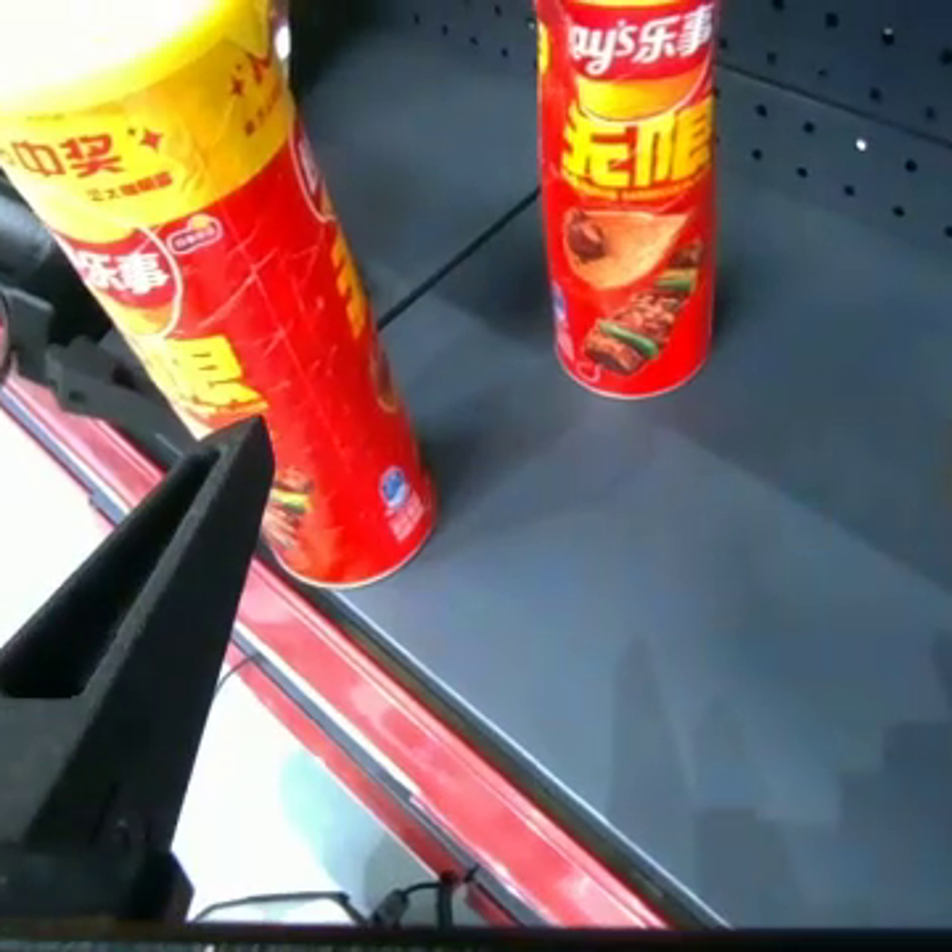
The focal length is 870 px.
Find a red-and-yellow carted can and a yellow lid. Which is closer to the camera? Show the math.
Red-and-yellow carted can: at (622, 48), depth: about 22.6 cm
Yellow lid: at (3, 54), depth: about 14.9 cm
Depths: 14.9 < 22.6
Closer to the camera: yellow lid
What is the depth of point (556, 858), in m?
0.268
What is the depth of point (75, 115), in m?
0.150
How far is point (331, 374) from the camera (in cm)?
23.3
